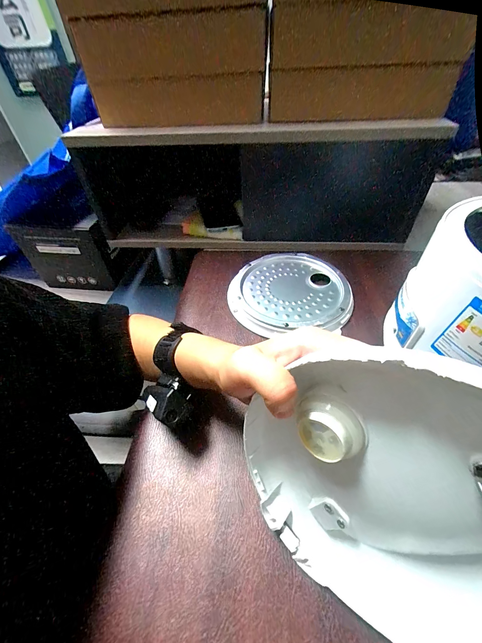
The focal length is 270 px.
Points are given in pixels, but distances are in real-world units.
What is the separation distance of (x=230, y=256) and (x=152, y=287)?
0.233 meters

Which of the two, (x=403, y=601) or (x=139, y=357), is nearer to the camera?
(x=403, y=601)

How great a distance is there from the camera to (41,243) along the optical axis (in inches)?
23.36

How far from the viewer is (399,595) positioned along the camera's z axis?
188mm

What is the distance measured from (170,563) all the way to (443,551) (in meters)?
0.207

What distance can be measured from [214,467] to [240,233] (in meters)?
0.421

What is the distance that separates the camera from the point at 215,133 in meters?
0.421

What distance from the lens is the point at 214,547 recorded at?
0.767 ft

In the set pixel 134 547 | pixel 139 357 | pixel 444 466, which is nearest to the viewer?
pixel 444 466

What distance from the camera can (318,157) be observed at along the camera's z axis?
0.447m

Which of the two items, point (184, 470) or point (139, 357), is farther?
point (139, 357)

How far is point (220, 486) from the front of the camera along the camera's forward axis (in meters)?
0.266

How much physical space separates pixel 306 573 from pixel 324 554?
21 mm

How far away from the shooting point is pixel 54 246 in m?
0.598

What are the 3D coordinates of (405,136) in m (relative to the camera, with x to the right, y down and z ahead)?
(0.259, -0.291, 0.419)

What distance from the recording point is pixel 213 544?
0.235 meters

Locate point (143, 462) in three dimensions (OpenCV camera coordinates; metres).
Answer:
(-0.102, 0.148, 0.281)

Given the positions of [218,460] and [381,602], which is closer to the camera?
[381,602]

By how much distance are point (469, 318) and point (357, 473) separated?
0.492ft

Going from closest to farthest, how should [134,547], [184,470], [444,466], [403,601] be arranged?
[444,466]
[403,601]
[134,547]
[184,470]

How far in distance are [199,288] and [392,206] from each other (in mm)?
381

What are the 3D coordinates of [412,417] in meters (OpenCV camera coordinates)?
(0.095, 0.053, 0.147)

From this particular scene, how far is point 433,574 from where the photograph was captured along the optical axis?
0.180 m
